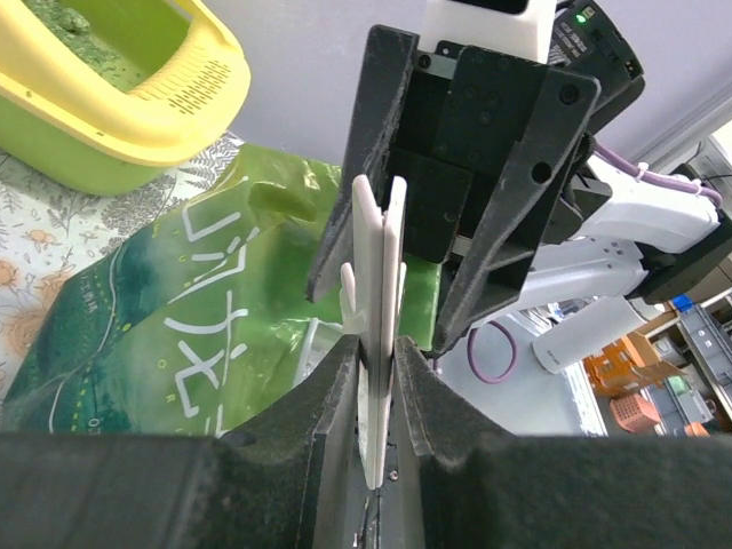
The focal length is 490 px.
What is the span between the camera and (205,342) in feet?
0.658

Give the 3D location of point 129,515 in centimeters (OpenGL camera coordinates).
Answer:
(-1.5, -1.5, -3.0)

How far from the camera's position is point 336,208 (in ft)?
0.639

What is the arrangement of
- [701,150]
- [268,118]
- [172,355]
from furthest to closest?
[701,150] > [268,118] > [172,355]

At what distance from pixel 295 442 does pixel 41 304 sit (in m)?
0.359

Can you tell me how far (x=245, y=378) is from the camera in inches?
7.11

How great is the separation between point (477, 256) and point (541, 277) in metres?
0.331

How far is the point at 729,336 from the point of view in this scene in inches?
145.64

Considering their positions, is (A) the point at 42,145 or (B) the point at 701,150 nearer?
(A) the point at 42,145

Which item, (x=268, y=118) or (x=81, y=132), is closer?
(x=81, y=132)

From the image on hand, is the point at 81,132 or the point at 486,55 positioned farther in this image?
the point at 81,132

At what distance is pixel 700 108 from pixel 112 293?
768 mm

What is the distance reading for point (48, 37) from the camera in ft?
1.129

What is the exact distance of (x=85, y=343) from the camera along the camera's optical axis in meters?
0.246

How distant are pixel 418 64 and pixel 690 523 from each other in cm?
22.1

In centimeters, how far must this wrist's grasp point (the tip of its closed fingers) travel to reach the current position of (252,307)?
6.8

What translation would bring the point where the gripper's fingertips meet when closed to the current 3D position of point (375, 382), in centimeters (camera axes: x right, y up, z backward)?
(0.0, -0.9, 1.4)

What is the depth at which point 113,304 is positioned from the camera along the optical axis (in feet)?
0.821

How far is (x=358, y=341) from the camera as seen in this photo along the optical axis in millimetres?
135

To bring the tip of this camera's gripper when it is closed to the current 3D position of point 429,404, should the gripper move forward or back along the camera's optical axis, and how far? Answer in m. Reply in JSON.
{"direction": "back", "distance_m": 0.059}

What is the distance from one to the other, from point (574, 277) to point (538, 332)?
1.541 ft

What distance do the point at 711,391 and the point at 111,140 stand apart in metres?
4.314

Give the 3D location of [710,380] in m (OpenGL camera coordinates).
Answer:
(2.573, -0.790, -3.535)

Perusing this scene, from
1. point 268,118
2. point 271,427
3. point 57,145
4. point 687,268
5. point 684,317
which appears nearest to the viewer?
point 271,427

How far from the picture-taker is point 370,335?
0.418ft

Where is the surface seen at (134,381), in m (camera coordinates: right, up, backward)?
(-0.095, -0.044, -0.204)

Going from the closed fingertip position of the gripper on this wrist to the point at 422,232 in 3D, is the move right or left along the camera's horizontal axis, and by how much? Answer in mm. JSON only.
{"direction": "right", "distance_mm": 25}
